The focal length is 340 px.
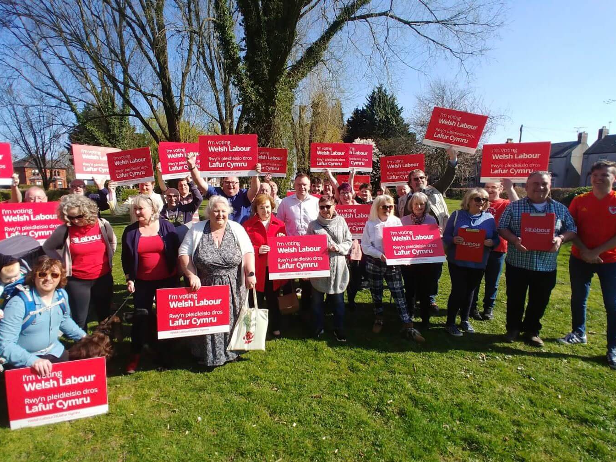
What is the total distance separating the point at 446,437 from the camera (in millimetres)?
3222

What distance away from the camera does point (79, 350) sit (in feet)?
10.9

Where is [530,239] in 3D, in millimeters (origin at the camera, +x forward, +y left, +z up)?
(4525, -2823, -111)

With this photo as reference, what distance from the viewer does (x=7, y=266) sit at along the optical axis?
362 cm

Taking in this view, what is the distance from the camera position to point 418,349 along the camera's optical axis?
4769 mm

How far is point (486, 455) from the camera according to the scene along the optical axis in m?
3.03

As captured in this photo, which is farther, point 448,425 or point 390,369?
point 390,369

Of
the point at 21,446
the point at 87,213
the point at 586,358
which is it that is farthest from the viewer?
the point at 586,358

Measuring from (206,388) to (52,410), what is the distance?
56.8 inches

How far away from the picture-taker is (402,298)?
5110 mm

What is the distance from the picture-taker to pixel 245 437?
313 cm

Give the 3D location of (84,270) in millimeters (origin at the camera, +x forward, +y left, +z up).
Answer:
(3908, 2646, -471)

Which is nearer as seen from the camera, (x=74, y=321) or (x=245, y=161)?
(x=74, y=321)

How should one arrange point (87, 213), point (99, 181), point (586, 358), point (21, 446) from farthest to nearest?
point (99, 181) > point (586, 358) > point (87, 213) > point (21, 446)

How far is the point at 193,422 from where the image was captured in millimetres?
3291

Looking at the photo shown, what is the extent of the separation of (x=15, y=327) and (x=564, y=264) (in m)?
12.4

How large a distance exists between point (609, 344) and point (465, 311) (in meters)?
1.64

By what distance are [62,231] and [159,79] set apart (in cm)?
1484

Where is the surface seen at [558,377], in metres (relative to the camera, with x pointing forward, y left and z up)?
(4.20, -2.95, -1.72)

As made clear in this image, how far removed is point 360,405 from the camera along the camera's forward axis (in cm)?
363

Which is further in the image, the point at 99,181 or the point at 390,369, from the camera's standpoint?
the point at 99,181

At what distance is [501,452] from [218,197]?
3.71 m

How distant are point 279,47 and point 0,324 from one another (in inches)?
544
